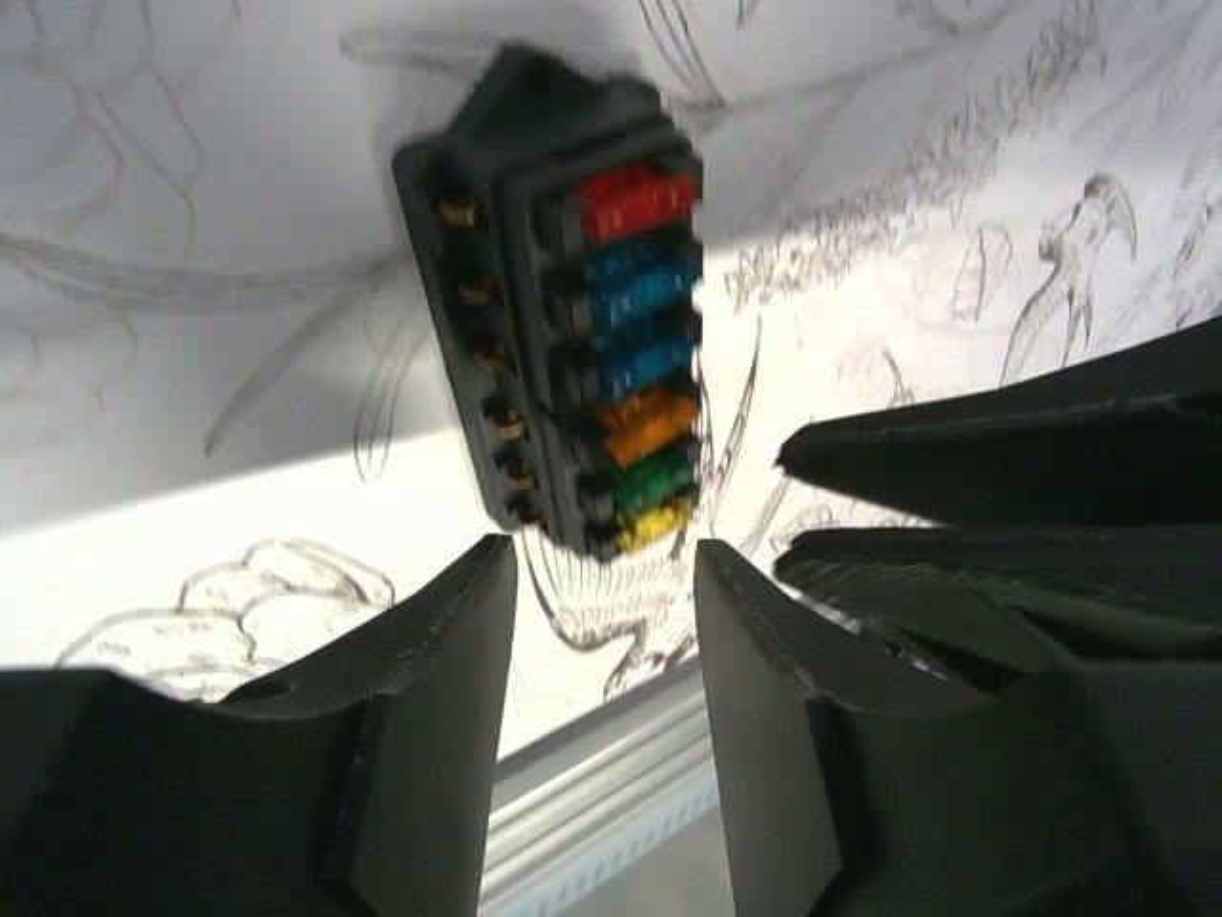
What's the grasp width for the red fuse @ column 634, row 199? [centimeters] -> 1.0 centimeters, roughly.
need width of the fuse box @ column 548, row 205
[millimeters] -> 52 millimeters or so.
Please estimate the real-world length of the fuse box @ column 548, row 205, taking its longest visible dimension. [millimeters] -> Roughly 102 millimeters.
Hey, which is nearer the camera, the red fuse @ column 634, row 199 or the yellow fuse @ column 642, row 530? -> The red fuse, I think.
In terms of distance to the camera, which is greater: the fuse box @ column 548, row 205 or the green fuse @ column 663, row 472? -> The green fuse is farther.
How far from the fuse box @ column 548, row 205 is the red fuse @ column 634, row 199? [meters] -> Somewhere around 0.014 meters.
